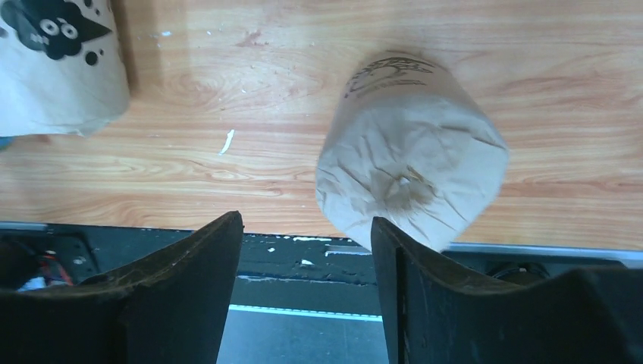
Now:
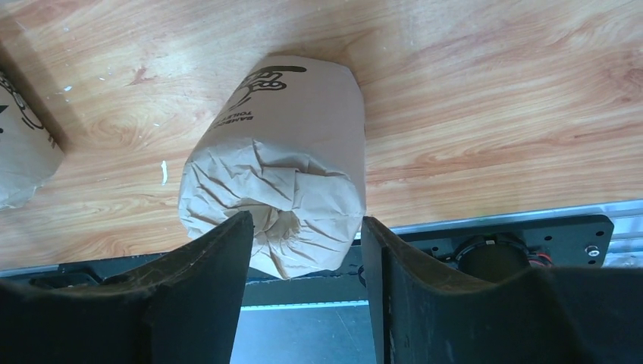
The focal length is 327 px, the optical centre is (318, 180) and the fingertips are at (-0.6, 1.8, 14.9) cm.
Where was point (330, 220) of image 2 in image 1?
[468, 195]
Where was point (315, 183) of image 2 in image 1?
[477, 152]
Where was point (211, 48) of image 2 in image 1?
[336, 32]
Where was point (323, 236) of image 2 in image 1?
[453, 211]
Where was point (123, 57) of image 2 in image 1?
[242, 17]
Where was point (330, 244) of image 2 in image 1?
[453, 221]
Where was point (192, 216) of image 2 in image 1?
[339, 167]
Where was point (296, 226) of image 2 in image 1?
[425, 198]
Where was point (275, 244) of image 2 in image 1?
[393, 214]
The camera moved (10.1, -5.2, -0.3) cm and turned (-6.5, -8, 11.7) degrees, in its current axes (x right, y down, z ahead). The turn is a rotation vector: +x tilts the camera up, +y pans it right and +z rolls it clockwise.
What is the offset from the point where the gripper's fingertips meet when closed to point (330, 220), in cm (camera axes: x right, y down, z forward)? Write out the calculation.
Same point in image 1: (468, 195)
Lens distortion: small
Corrected for the turn = (468, 195) rotated by (6.5, 8, -11.7) degrees = (524, 119)
Disparity in x = 524 − 330 = 194 px
Pixels from centre = 524 − 318 = 206 px
Depth = (focal length × move right − pixels from centre × move ahead) / disparity = (327 × 10.1 − 206 × (-0.3)) / 194 = (3302.7 − (-61.8)) / 194 = 3364.5 / 194 = 17.3 cm
Right of the camera = (x − centre x) × depth / focal length = (330 − 318) × 17.3 / 327 = 0.6 cm
Down from the camera = (y − centre y) × depth / focal length = (220 − 180) × 17.3 / 327 = 2.1 cm
From the fingertips = (right, down, depth) − fingertips = (0.6, 2.1, 17.3) − (-0.6, 1.8, 14.9) = (1.2, 0.3, 2.4) cm
Between the fingers? no
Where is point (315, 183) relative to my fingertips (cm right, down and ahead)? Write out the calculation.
Same point in image 1: (477, 152)
Lens distortion: small
Corrected for the turn = (477, 152) rotated by (6.5, 8, -11.7) degrees = (528, 70)
Disparity in x = 528 − 315 = 213 px
Pixels from centre = 528 − 318 = 210 px
Depth = (focal length × move right − pixels from centre × move ahead) / disparity = (327 × 10.1 − 210 × (-0.3)) / 213 = (3302.7 − (-63)) / 213 = 3365.7 / 213 = 15.8 cm
Right of the camera = (x − centre x) × depth / focal length = (315 − 318) × 15.8 / 327 = -0.1 cm
Down from the camera = (y − centre y) × depth / focal length = (183 − 180) × 15.8 / 327 = 0.1 cm
From the fingertips = (right, down, depth) − fingertips = (-0.1, 0.1, 15.8) − (-0.6, 1.8, 14.9) = (0.5, -1.7, 0.9) cm
Between the fingers? no
